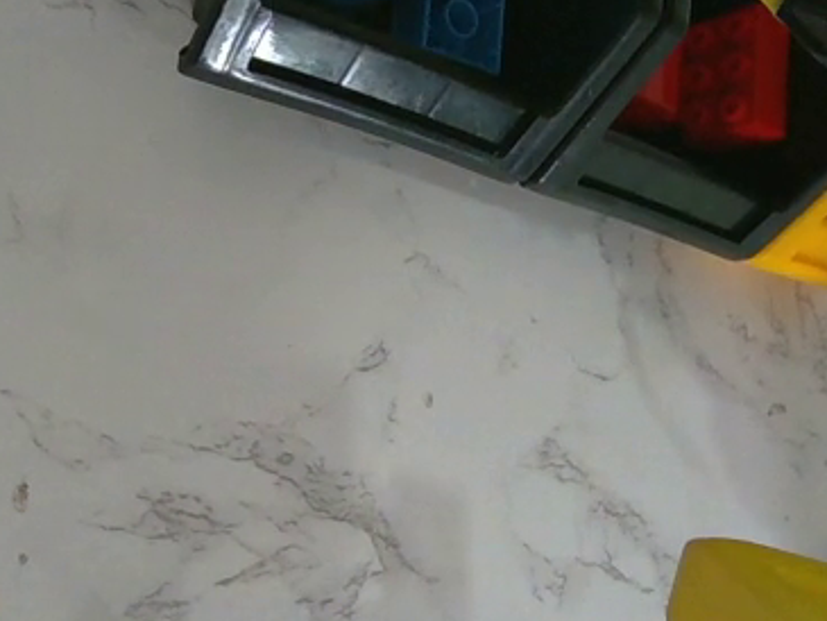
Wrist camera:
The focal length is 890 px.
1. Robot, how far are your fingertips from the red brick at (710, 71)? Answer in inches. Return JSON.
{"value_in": 11.9}
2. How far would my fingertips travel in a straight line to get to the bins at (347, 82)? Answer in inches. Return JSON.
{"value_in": 7.0}
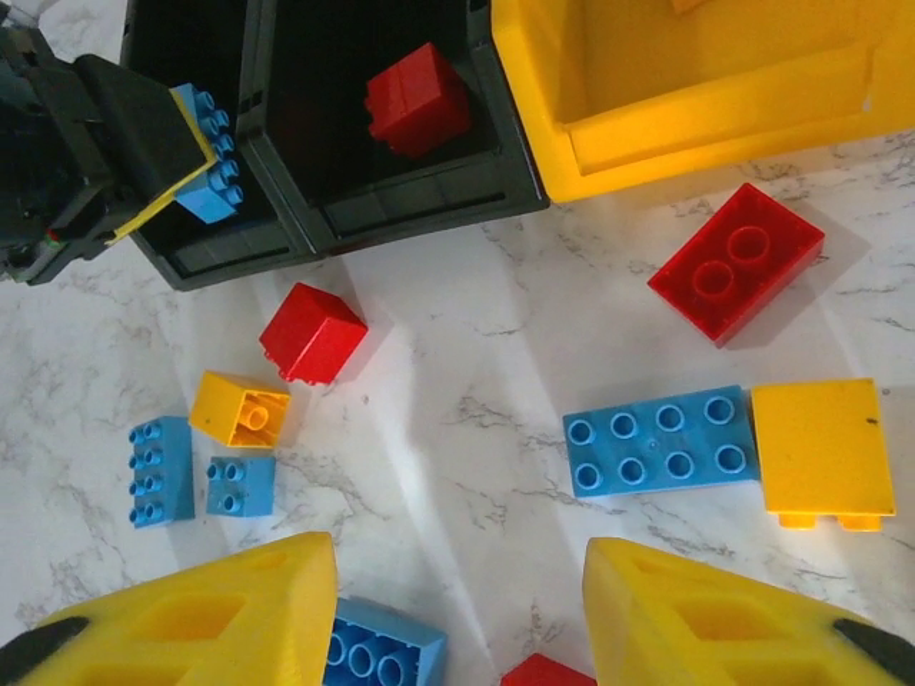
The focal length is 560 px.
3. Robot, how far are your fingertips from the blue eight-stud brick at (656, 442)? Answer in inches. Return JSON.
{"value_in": 4.9}
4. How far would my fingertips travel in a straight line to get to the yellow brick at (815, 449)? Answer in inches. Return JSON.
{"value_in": 4.9}
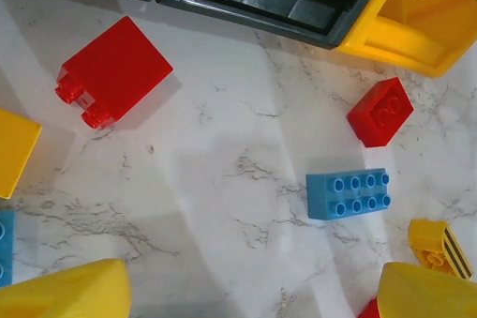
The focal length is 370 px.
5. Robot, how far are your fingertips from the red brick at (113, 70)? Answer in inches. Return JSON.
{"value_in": 4.6}
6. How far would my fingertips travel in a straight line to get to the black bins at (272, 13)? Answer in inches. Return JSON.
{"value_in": 6.3}
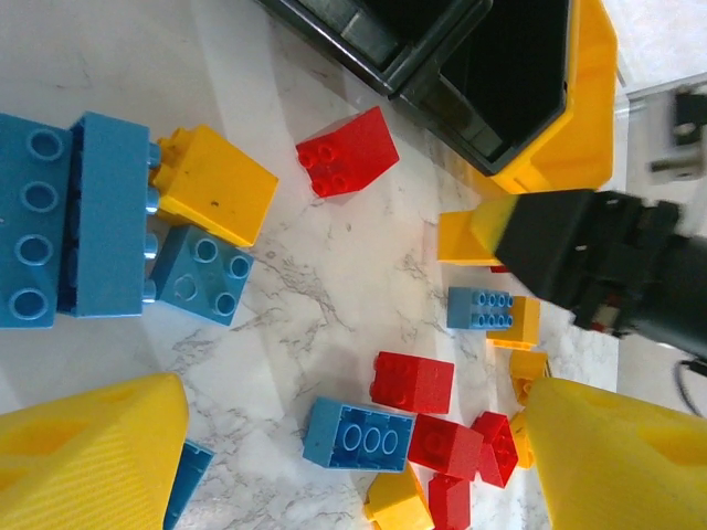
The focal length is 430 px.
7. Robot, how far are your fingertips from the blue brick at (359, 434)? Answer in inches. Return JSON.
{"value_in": 5.6}
